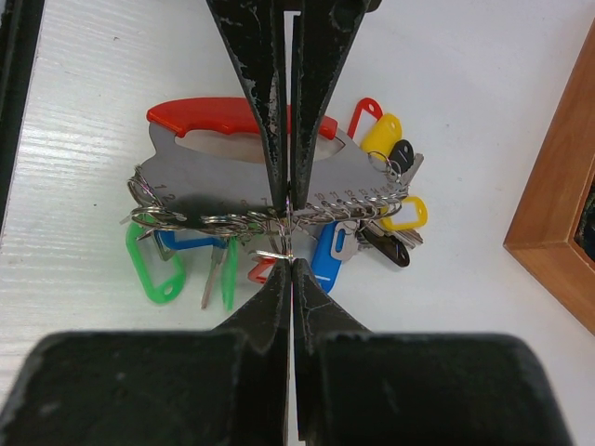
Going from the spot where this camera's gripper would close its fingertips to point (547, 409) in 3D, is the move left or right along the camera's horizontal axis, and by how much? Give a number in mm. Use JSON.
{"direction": "right", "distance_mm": 23}

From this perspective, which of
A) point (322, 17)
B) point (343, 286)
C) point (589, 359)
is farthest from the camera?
point (589, 359)

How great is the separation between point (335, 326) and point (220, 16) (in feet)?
0.26

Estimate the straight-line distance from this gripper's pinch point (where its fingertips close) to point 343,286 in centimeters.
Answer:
8.6

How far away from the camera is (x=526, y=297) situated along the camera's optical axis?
0.29 m

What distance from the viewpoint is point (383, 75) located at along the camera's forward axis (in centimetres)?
26.0

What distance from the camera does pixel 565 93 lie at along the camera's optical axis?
13.57 inches

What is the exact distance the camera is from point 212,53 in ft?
0.69

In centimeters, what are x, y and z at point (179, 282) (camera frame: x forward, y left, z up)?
(18.7, 6.1, -3.0)

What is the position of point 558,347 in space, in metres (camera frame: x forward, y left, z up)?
(0.305, -0.222, -0.105)

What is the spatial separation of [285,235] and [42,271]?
0.11 meters

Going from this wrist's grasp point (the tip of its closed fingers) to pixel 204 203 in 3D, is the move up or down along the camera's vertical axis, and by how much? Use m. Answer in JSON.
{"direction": "up", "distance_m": 0.025}

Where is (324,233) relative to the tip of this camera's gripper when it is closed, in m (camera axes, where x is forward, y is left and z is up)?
(0.064, -0.018, 0.011)

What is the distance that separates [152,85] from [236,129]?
0.164ft

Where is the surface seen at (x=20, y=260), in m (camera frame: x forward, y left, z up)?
(0.161, 0.124, -0.016)

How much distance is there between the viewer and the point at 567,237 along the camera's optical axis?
0.25 metres

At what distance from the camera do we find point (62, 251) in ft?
0.55

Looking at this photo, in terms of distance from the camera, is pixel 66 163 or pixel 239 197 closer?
pixel 239 197

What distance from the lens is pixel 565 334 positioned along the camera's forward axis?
0.31 metres

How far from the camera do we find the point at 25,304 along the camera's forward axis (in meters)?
0.16

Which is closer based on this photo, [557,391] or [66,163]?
[66,163]

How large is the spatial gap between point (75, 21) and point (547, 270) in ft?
1.17

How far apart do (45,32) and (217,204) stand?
130mm

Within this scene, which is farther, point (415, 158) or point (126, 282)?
point (415, 158)

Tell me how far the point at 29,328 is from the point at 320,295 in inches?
5.55

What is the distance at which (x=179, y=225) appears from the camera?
0.13 metres

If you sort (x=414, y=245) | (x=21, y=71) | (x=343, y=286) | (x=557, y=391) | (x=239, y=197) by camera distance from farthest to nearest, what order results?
(x=557, y=391)
(x=414, y=245)
(x=343, y=286)
(x=21, y=71)
(x=239, y=197)
